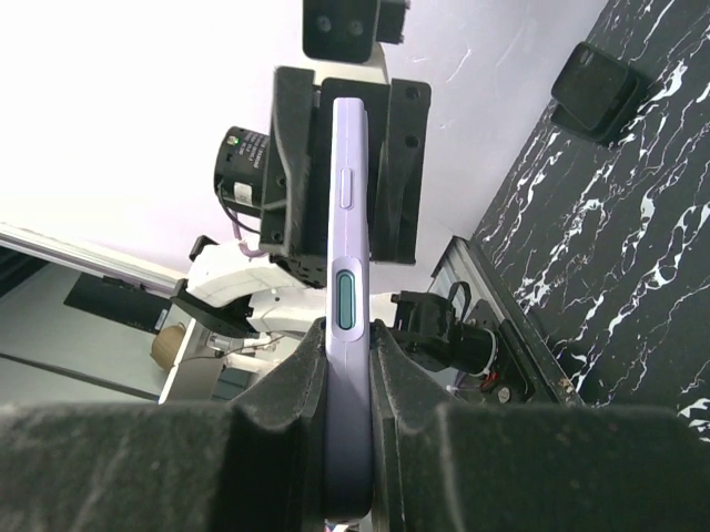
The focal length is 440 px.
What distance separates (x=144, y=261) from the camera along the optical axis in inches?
33.07

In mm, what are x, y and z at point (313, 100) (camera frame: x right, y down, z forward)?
(-22, -90, 228)

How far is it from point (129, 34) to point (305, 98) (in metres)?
0.613

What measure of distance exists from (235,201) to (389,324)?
27.7 centimetres

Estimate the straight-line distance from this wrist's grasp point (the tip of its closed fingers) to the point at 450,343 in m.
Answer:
0.413

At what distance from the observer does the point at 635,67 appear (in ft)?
1.645

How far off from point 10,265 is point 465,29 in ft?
12.272

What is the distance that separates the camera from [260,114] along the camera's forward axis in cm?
72.0

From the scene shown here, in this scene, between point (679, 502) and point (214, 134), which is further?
point (214, 134)

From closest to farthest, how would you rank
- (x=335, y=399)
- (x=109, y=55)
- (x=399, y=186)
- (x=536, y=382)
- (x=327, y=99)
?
(x=335, y=399) < (x=399, y=186) < (x=327, y=99) < (x=536, y=382) < (x=109, y=55)

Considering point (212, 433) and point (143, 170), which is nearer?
point (212, 433)

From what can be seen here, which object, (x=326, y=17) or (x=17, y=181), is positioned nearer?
(x=326, y=17)

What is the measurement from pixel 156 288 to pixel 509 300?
641mm

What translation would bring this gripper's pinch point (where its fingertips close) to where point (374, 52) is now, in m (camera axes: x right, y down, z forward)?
(0.013, -0.150, 0.109)

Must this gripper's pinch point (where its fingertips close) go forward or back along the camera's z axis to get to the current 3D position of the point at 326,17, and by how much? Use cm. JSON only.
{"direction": "forward", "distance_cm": 8.8}

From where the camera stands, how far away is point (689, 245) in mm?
357

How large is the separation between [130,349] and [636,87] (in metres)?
3.481

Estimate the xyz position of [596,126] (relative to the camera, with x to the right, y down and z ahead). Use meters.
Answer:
(0.284, -0.170, 0.509)

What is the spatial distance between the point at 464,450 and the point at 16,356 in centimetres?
371.3

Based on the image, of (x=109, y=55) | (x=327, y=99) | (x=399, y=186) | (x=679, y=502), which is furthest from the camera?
(x=109, y=55)

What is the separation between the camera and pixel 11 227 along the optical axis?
0.793 metres

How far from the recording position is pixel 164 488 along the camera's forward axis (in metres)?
0.031

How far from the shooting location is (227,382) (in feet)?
9.296

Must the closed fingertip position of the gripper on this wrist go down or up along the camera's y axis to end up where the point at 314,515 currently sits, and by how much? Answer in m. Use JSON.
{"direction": "down", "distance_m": 0.026}

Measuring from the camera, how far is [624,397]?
0.368m

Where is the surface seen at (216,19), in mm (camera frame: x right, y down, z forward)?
(-211, -382, 655)

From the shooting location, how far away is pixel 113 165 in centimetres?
75.6
